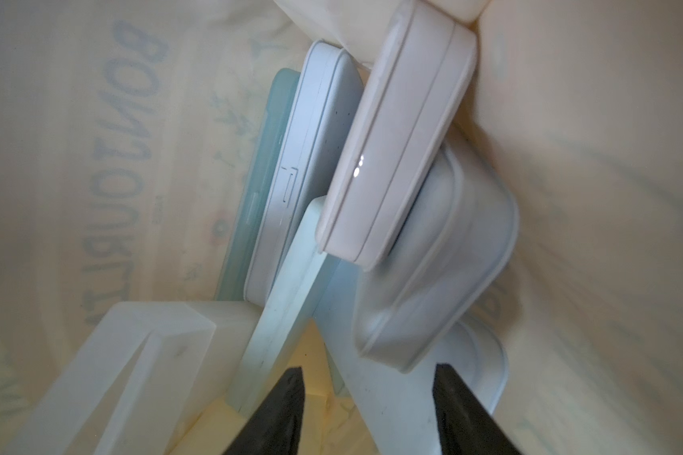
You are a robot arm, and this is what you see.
Still short of the slim blue case located at (286, 291) after the jaws advance 0.035 m straight ahead? Reply YES or NO.
YES

How far left/right must the TCP travel to sit in line with the slim blue case located at (286, 291)? [m] Just the number. Positive means right.
-0.054

